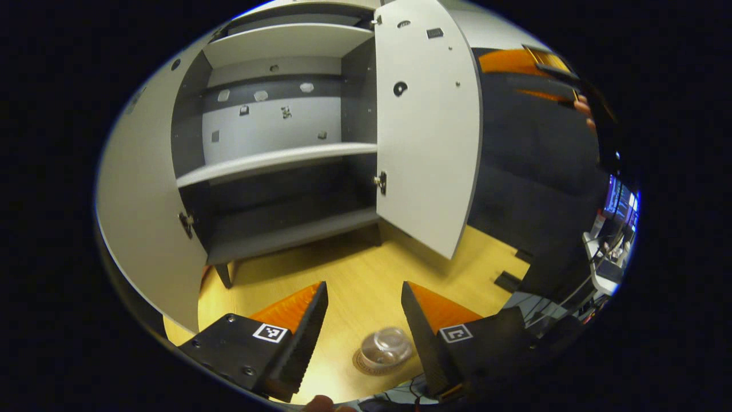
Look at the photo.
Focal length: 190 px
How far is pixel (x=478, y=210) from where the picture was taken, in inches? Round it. Somewhere near 36 inches.
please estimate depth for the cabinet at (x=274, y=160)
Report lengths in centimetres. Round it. Approximately 29 centimetres.
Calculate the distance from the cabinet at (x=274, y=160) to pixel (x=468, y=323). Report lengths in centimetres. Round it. They're about 36 centimetres apart.
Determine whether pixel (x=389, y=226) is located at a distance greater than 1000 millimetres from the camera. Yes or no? no
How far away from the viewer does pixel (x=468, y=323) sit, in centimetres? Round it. I'd say 6 centimetres.
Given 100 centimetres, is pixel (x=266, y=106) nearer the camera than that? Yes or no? yes
